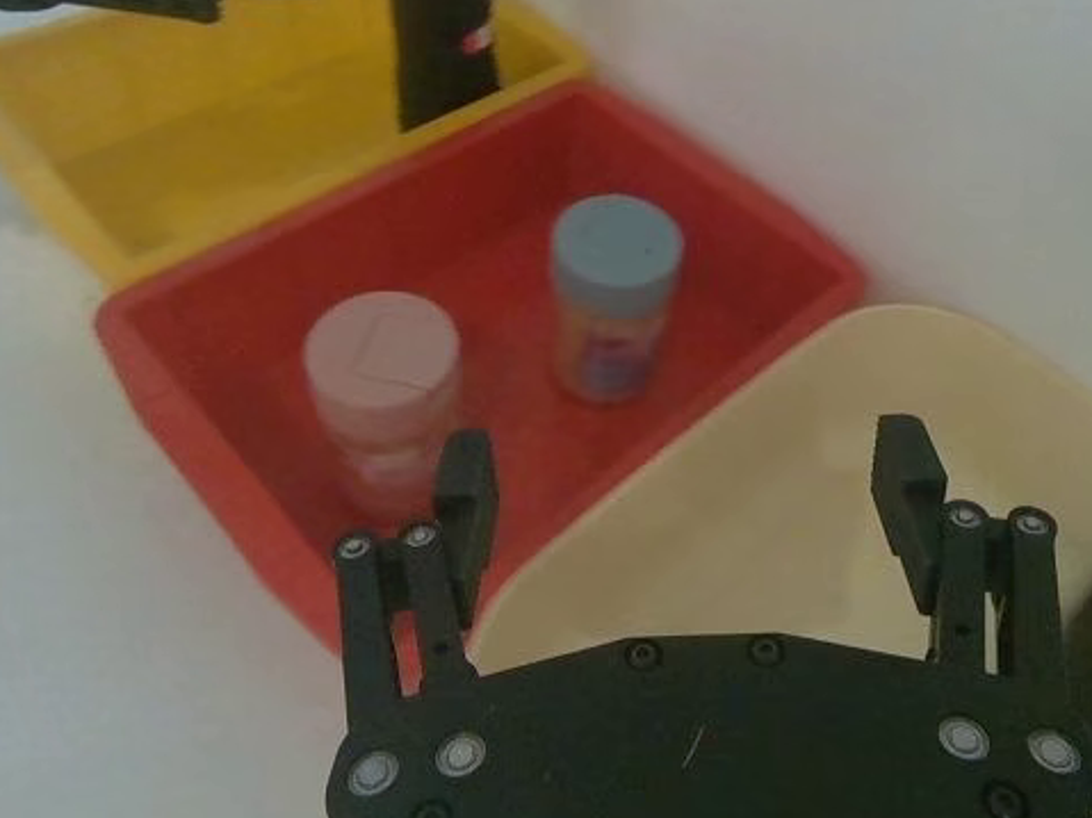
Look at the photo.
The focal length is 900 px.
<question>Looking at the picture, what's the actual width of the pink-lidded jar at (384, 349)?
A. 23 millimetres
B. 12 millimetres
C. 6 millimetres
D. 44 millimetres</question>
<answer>D.</answer>
